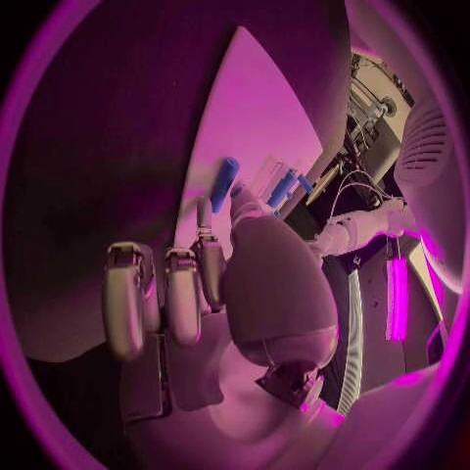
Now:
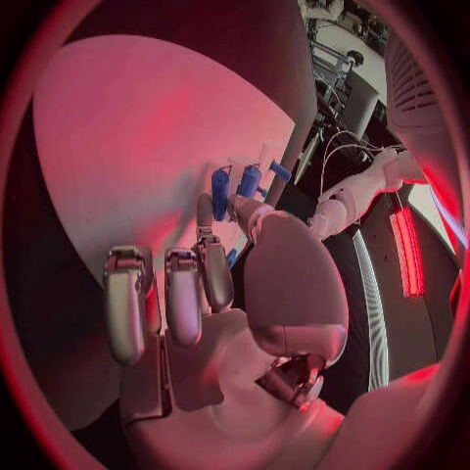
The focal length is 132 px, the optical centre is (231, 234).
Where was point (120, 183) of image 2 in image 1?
[232, 136]
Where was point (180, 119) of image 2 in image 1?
[270, 119]
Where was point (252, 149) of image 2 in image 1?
[292, 157]
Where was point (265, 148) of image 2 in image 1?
[299, 160]
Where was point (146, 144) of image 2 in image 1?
[252, 123]
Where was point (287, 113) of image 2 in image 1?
[320, 139]
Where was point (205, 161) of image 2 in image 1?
[269, 151]
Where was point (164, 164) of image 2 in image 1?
[253, 140]
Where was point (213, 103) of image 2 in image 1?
[286, 118]
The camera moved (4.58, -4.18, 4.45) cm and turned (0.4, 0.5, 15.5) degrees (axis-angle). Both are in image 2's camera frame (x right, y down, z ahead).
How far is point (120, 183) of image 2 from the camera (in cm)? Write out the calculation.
Match in image 1: (232, 136)
Lens distortion: too large to triangulate
Depth ≈ 5.8 cm
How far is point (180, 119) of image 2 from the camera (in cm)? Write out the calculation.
Match in image 1: (270, 119)
Lens distortion: too large to triangulate
Depth ≈ 7.0 cm
